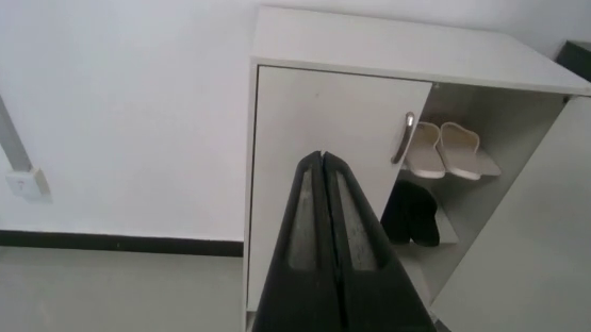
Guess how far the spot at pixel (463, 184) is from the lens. 76.0 centimeters
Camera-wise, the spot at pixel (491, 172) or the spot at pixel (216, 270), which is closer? The spot at pixel (491, 172)
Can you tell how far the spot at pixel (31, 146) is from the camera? 78.1 centimeters
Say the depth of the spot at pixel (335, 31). 54.7 centimeters
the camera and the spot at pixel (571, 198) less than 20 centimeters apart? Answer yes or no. No
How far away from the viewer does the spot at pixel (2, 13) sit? 62.1 centimeters
